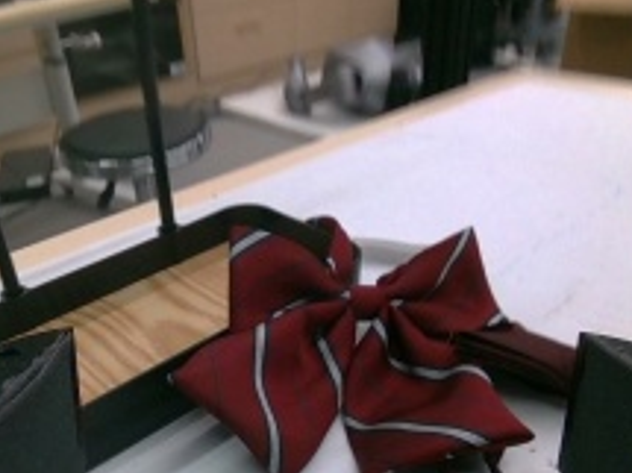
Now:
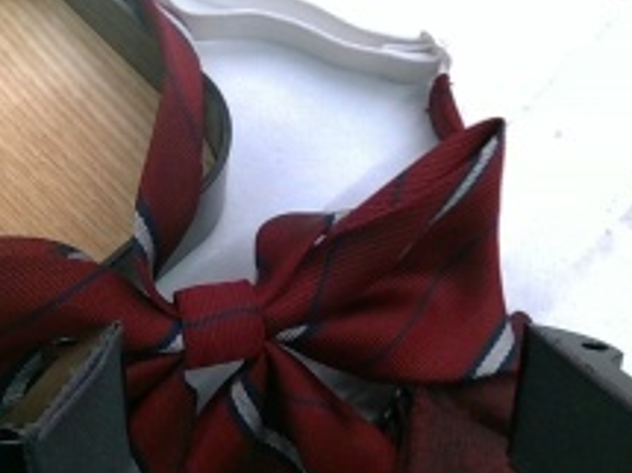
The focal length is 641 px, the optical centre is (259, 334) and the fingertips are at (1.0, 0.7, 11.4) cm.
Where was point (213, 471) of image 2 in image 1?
[368, 362]
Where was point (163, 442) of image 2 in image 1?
[343, 346]
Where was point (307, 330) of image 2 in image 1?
[403, 302]
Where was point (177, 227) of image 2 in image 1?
[345, 271]
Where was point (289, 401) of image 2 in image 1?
[402, 333]
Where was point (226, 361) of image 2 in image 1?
[371, 316]
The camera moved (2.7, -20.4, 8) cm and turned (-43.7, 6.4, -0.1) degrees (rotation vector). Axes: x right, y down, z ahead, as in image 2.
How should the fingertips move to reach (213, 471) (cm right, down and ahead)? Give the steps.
Match in image 1: (368, 362)
Lens distortion: small
With the camera's turn undone = (368, 362) rotated by (43.7, -6.4, 0.1) degrees = (315, -223)
Disparity in y = -223 - 471 = -694 px
Pixels from centre = -223 - 334 = -557 px
Depth = (focal length · move down - pixels from centre · move ahead) / disparity = (641 · (-20.4) - (-557) · 8) / (-694) = (-13076.4 - (-4456)) / (-694) = -8620.4 / (-694) = 12.4 cm
Right of the camera = (x - centre x) · depth / focal length = (213 - 259) · 12.4 / 641 = -0.9 cm
Down from the camera = (y - centre y) · depth / focal length = (471 - 334) · 12.4 / 641 = 2.7 cm
Offset = (right, down, depth) - fingertips = (-0.9, 2.7, 12.4) - (1.0, 0.7, 11.4) = (-1.9, 2.0, 1.0) cm
Between the fingers? no
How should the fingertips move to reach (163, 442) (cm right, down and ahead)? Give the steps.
Match in image 1: (343, 346)
Lens distortion: small
With the camera's turn undone = (343, 346) rotated by (43.7, -6.4, 0.1) degrees = (284, -253)
Disparity in y = -253 - 442 = -695 px
Pixels from centre = -253 - 334 = -587 px
Depth = (focal length · move down - pixels from centre · move ahead) / disparity = (641 · (-20.4) - (-587) · 8) / (-695) = (-13076.4 - (-4696)) / (-695) = -8380.4 / (-695) = 12.1 cm
Right of the camera = (x - centre x) · depth / focal length = (163 - 259) · 12.1 / 641 = -1.8 cm
Down from the camera = (y - centre y) · depth / focal length = (442 - 334) · 12.1 / 641 = 2.0 cm
Offset = (right, down, depth) - fingertips = (-1.8, 2.0, 12.1) - (1.0, 0.7, 11.4) = (-2.8, 1.3, 0.7) cm
Between the fingers? maybe
